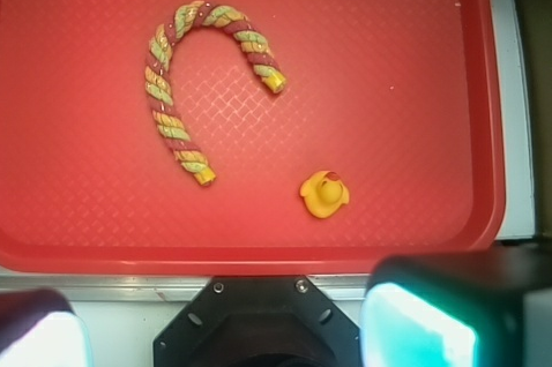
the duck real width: 1.3 inches
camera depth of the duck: 10.7 inches
